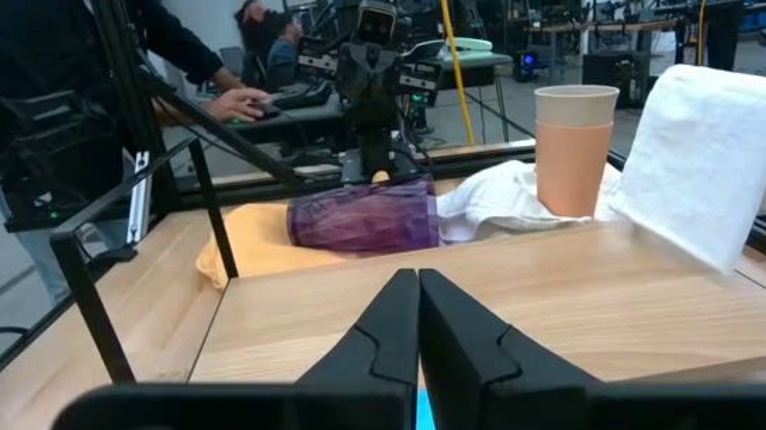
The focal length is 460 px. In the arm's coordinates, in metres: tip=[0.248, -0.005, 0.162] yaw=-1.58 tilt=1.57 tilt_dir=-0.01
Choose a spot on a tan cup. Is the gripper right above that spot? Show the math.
Tan cup: pixel (574, 107)
Where the gripper would land: below the image
Error right in the image ≈ 0.179 m
Error up in the image ≈ 0.362 m
Image right, in the arm's axes = (cos(yaw), sin(yaw)) = (cos(-1.58), sin(-1.58)) = (-0.009, -1.000)
Image up, in the arm's axes = (-sin(yaw), cos(yaw)) = (1.000, -0.009)
Move = error right × image right + error up × image up = 0.179 × (-0.009, -1.000) + 0.362 × (1.000, -0.009) = (0.360, -0.182) m
Target = tip + move = (0.248, -0.005) + (0.360, -0.182) = (0.608, -0.187) m
Length of the move = √(0.360² + (-0.182)²) = 0.403 m
Lined up (within 0.02 m)? 0.403 ≥ 0.02, so no
